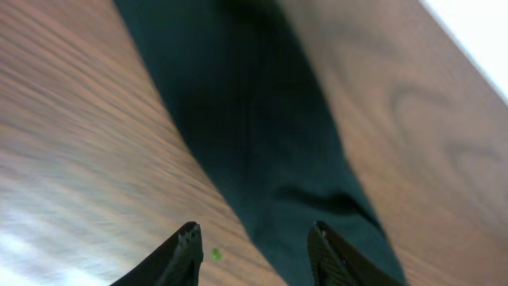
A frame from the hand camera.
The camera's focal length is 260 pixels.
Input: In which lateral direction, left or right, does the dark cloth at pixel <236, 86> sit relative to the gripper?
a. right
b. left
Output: b. left
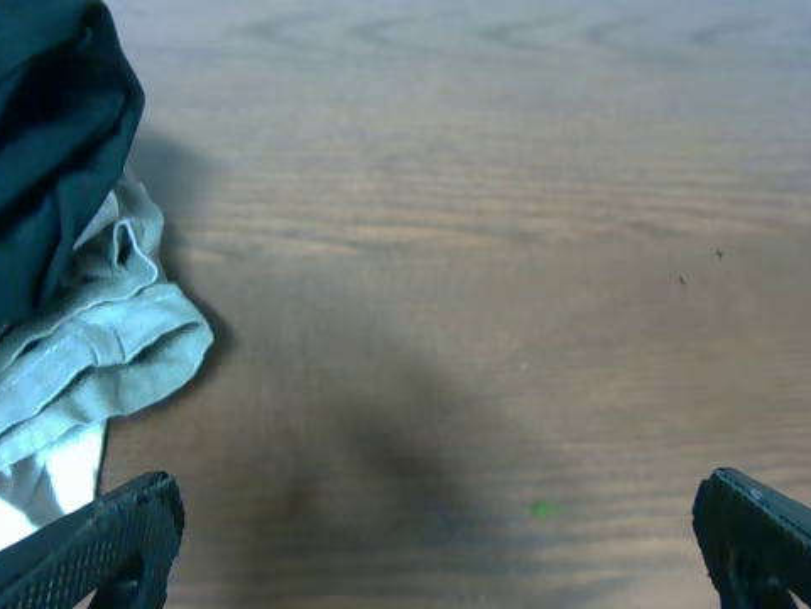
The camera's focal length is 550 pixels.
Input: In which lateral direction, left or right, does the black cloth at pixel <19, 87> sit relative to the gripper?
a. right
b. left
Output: b. left
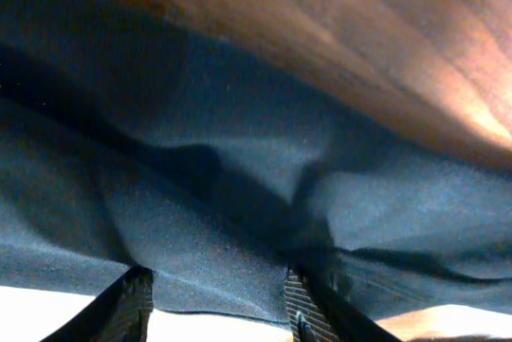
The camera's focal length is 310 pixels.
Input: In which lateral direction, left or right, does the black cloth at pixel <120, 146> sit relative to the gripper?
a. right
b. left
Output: b. left
